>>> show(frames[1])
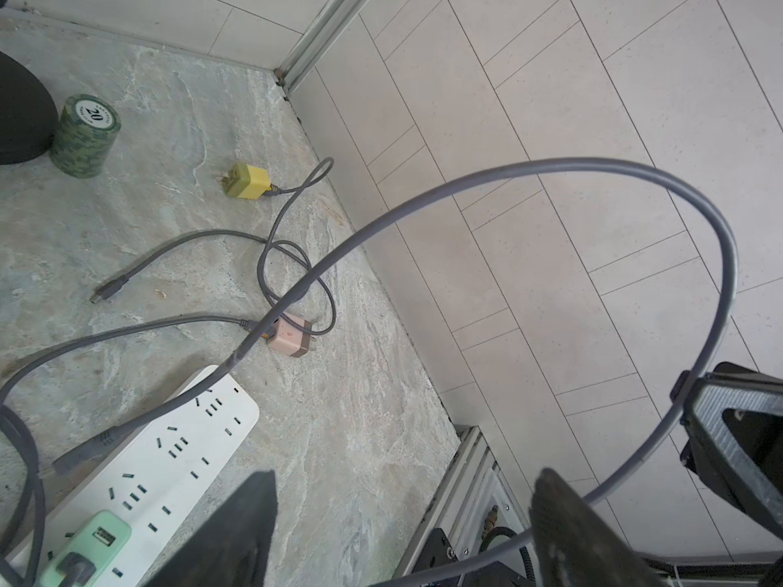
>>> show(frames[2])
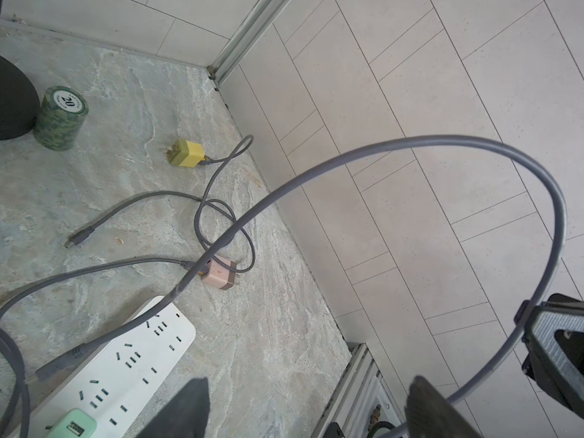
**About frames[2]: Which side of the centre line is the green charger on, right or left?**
left

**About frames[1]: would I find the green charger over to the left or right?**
left

